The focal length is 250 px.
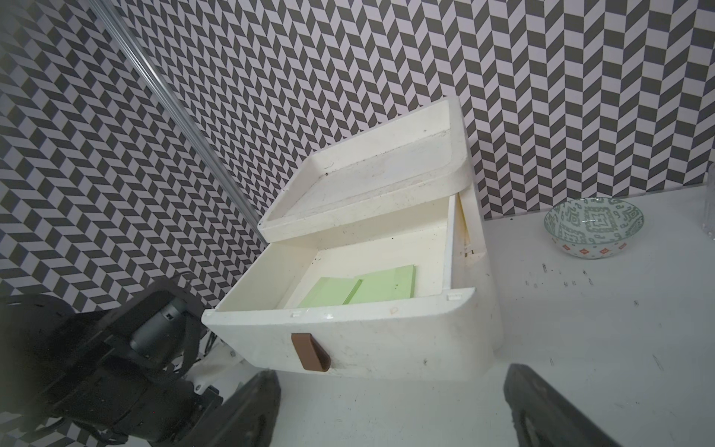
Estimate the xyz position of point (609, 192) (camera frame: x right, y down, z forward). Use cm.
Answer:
(47.5, -7.3, 49.8)

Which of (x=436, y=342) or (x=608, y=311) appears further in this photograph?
(x=608, y=311)

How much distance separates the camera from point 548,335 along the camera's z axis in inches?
12.82

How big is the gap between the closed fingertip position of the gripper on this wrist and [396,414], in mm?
278

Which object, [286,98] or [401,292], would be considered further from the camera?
[286,98]

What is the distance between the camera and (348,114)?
22.38 inches

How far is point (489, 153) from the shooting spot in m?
0.52

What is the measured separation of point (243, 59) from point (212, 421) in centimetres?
68.9

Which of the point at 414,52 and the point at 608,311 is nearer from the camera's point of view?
the point at 608,311

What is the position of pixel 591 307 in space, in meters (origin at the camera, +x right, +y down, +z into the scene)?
(0.294, 0.094, 0.333)

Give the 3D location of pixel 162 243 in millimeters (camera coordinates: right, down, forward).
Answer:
(-546, 30, 652)

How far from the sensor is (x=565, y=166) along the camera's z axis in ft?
1.63

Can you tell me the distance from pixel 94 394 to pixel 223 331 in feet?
0.35

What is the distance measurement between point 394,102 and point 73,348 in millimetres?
554

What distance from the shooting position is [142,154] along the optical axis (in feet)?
2.08

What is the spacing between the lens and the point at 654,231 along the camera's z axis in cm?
38.7

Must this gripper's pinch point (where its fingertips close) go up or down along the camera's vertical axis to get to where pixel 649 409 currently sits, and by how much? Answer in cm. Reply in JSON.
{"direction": "down", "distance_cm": 10.9}

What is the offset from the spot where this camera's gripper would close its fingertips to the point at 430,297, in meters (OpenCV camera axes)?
(0.032, -0.012, 0.061)

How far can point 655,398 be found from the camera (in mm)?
243

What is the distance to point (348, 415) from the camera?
33.6cm

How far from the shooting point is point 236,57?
1.855 ft

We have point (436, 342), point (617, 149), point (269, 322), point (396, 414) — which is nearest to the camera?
point (436, 342)

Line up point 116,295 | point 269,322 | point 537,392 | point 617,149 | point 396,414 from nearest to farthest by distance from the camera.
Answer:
point 537,392, point 269,322, point 396,414, point 617,149, point 116,295

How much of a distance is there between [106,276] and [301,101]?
0.57m

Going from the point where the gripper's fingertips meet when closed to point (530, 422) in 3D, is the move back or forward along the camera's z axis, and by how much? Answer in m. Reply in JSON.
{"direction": "back", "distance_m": 0.019}

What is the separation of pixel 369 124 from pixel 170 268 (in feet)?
2.06

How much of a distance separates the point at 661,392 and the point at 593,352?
0.186ft
